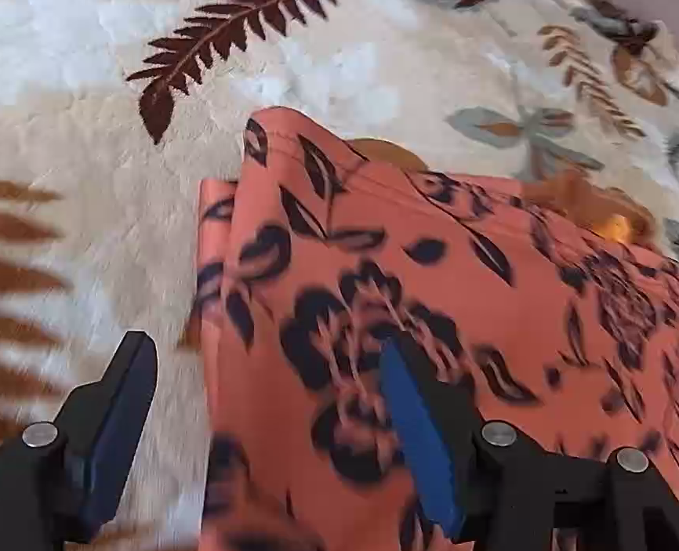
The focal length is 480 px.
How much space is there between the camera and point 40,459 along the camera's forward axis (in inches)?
2.45

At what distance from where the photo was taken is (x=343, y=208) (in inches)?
7.22

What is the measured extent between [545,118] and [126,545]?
1.205ft

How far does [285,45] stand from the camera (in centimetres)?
24.2

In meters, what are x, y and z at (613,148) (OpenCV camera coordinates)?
(0.253, -0.104, 0.378)

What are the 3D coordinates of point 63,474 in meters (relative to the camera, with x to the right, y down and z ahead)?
(-0.043, 0.034, 0.065)

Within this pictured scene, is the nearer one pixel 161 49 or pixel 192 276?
pixel 192 276

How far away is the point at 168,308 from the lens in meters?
0.16

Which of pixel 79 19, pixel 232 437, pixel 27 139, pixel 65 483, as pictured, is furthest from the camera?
pixel 79 19

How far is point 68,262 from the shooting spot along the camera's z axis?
0.489ft

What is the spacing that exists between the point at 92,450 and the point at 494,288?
6.93 inches

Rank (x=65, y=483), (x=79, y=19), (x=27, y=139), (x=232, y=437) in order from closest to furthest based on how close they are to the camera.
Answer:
(x=65, y=483) < (x=232, y=437) < (x=27, y=139) < (x=79, y=19)

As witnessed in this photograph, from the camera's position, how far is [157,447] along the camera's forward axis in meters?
0.14

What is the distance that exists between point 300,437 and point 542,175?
0.805ft

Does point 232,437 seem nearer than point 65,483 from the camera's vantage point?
No

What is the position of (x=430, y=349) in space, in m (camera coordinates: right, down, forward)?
(0.035, 0.028, 0.179)

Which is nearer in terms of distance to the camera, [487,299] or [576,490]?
[576,490]

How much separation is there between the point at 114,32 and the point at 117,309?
13.9 centimetres

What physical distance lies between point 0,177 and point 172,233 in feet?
0.23

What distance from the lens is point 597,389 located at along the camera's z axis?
0.22 meters

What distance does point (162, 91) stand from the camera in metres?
0.20

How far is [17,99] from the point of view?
0.519 feet

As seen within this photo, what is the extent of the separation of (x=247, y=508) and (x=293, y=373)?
0.04m
